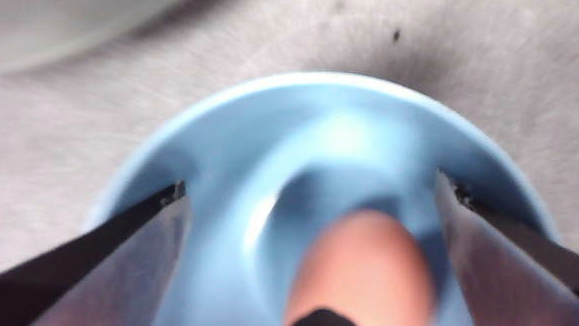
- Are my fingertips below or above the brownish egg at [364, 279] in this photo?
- above
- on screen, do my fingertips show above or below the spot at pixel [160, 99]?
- below
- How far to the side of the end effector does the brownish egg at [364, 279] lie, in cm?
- 1.2 cm to the right
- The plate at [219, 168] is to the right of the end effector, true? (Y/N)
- N
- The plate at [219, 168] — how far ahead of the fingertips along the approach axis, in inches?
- 0.3 in
